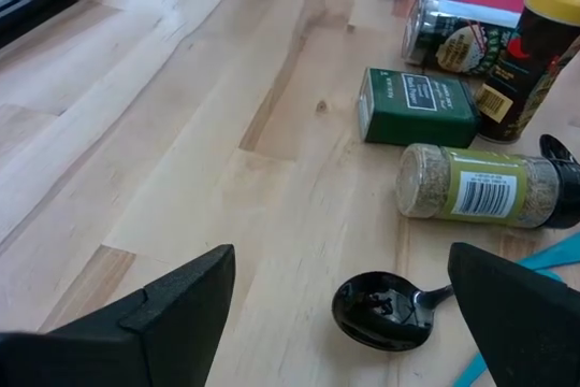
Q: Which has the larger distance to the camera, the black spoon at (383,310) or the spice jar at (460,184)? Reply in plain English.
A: I think the spice jar.
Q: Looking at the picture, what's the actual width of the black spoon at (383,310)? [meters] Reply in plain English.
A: About 0.038 meters.
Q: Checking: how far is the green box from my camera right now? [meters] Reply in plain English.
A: Around 0.246 meters.
